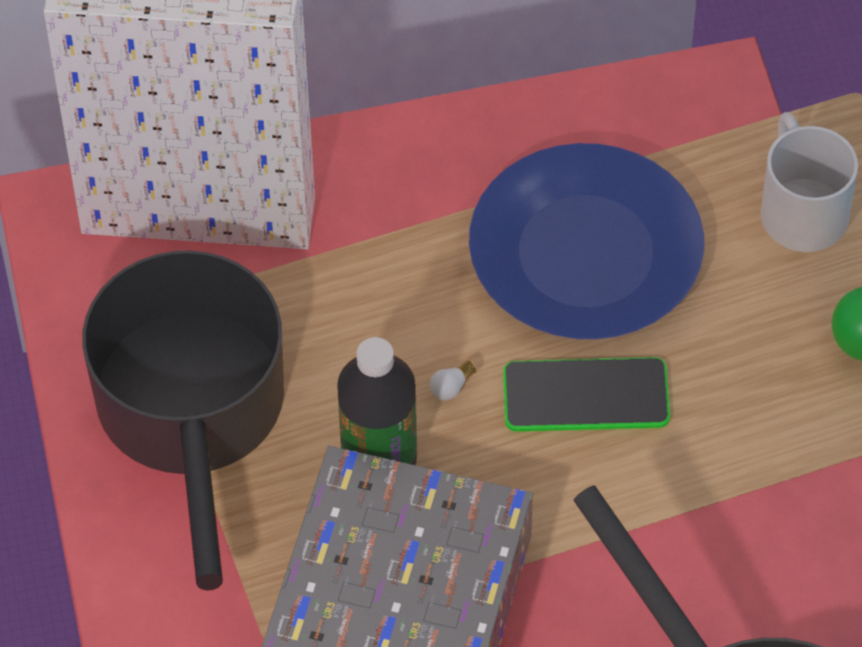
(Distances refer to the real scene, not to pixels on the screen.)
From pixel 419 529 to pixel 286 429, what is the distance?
0.198 metres

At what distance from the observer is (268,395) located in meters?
2.908

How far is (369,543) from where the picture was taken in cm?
281.4

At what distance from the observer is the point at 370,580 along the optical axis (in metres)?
2.796

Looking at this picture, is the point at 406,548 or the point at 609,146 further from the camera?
the point at 609,146

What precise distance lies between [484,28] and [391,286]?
0.482 m

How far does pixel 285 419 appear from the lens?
2.967 metres

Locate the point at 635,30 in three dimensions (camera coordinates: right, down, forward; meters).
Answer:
(0.208, -0.299, 3.493)

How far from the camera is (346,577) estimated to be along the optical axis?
279.8cm

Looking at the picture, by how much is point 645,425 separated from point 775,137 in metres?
0.334

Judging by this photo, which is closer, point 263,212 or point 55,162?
point 263,212

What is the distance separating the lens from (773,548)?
9.502 feet

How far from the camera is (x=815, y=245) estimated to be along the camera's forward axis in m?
3.047

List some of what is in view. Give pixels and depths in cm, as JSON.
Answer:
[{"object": "pot", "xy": [187, 374], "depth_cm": 298.7}, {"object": "phone", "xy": [585, 394], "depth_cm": 296.8}]

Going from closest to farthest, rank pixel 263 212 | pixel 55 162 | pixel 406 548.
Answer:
pixel 406 548, pixel 263 212, pixel 55 162

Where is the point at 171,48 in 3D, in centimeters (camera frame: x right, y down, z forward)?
(-21.4, -22.6, 282.3)

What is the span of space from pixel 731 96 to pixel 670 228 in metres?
0.166

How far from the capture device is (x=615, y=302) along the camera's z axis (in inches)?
119.01
